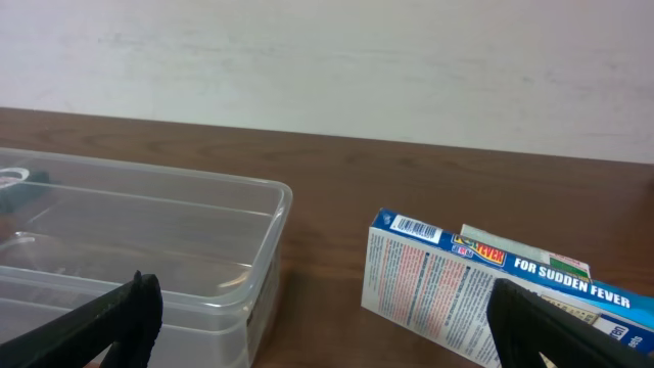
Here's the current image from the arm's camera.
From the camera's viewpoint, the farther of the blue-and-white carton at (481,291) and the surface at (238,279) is the surface at (238,279).
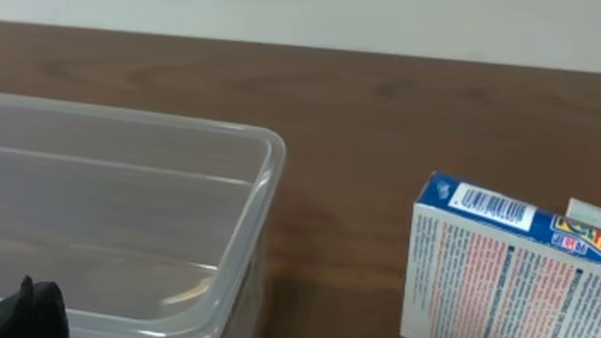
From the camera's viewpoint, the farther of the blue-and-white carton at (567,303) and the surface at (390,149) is the surface at (390,149).
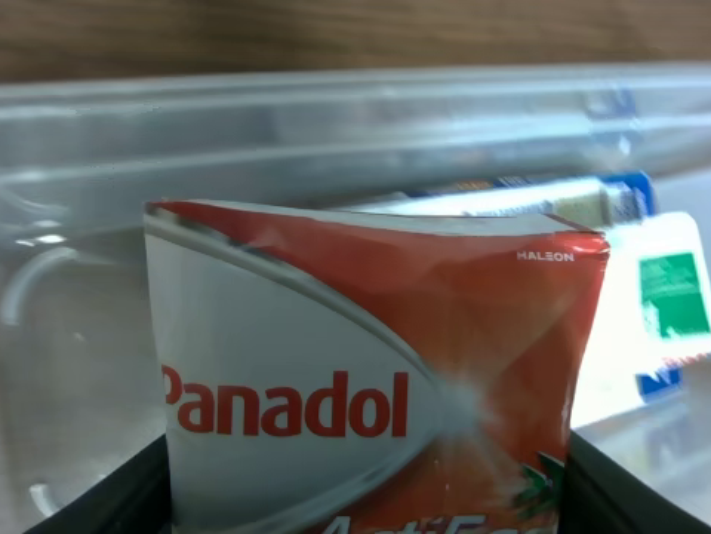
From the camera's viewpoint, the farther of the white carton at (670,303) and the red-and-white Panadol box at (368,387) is the white carton.
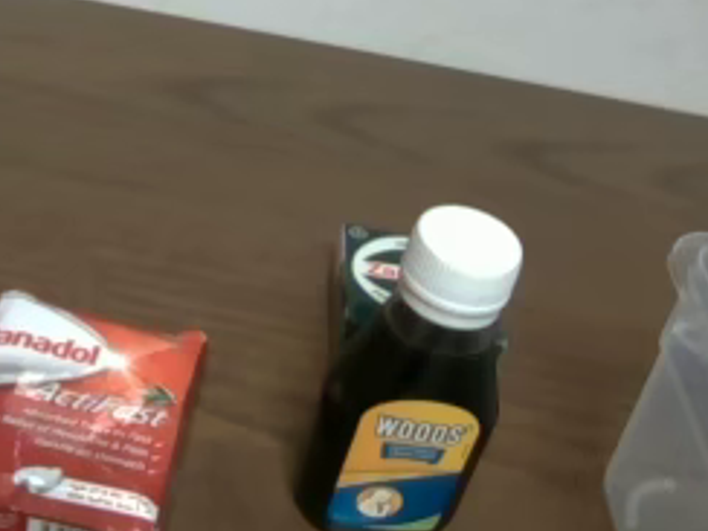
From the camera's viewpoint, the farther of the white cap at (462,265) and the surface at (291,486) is the surface at (291,486).
